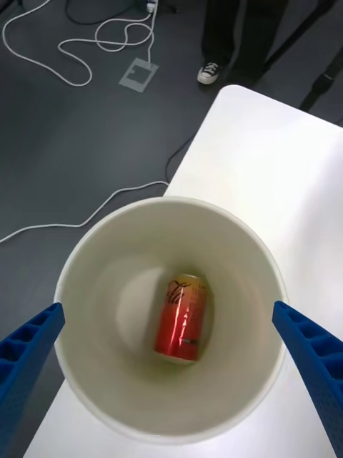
To grasp the can located at (184, 315), what opening width is needed? Tell me briefly.
Answer: 61 mm, roughly.
real length of the can located at (184, 315)? Answer in a sentence.
Answer: It measures roughly 112 mm.
